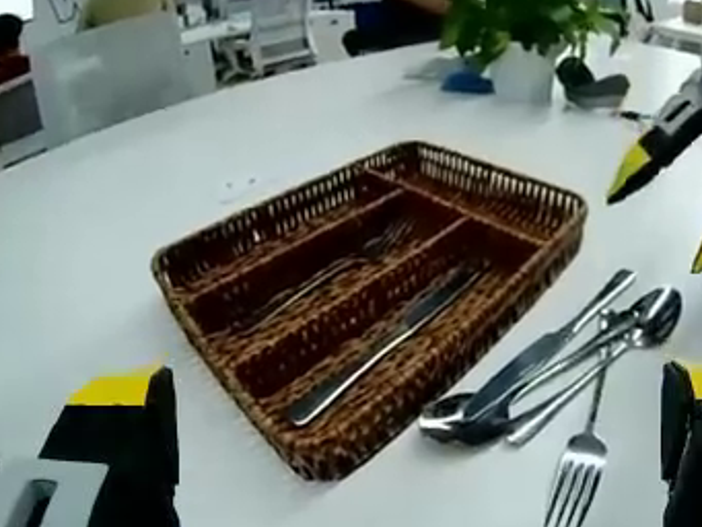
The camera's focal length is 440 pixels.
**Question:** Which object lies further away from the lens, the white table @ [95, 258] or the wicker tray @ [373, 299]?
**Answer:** the white table

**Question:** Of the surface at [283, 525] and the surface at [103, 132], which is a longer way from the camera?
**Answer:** the surface at [103, 132]

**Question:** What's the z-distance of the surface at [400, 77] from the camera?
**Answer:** 39.6 inches

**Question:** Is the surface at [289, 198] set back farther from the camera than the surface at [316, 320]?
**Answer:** yes

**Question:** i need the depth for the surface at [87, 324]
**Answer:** 14.7 inches

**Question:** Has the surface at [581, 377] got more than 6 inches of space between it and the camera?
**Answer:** yes

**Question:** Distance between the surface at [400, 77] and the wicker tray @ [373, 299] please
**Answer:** 32.8 inches

